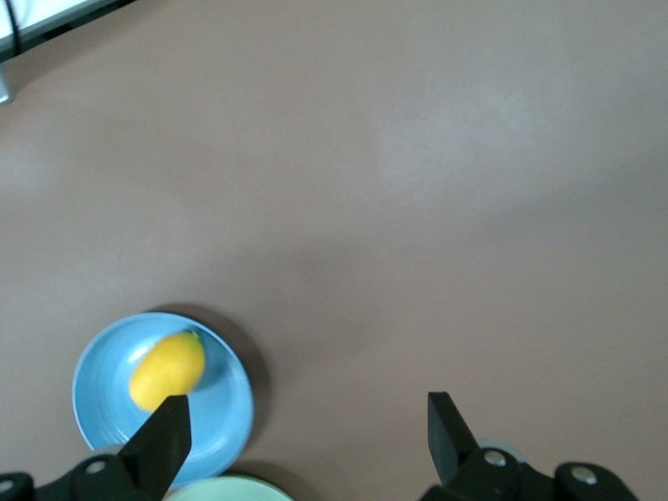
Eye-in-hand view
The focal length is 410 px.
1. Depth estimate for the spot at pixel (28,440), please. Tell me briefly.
47.5 cm.
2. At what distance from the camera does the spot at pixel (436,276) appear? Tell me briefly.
That's 43.3 cm.
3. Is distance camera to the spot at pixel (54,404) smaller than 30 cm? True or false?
False.
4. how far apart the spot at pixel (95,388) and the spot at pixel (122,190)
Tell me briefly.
It comes to 22.1 cm.
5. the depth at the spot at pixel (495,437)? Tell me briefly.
About 44.9 cm from the camera.
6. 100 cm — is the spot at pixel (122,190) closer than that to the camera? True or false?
True.
